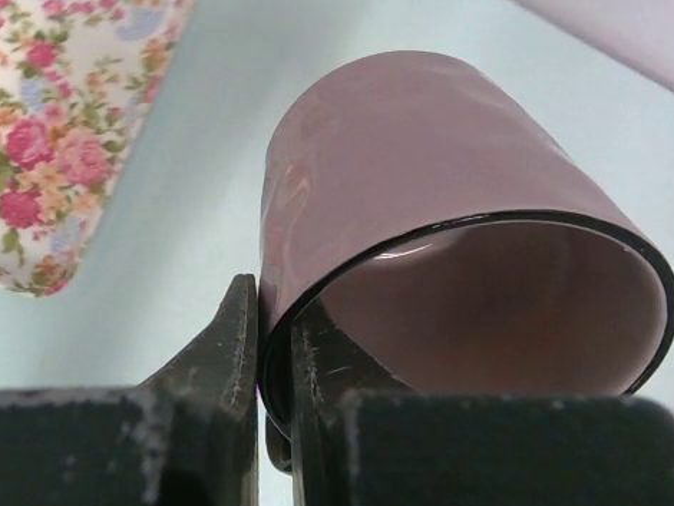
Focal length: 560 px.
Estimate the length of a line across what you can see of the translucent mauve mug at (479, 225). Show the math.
Actual size ≈ 7.4 cm
Opposite edges: (263, 251), (618, 209)
Size in the image = √((618 − 263)² + (251 − 209)²) = 357 px
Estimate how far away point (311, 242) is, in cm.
11.7
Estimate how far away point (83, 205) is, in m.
0.351
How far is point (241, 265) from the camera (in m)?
0.370
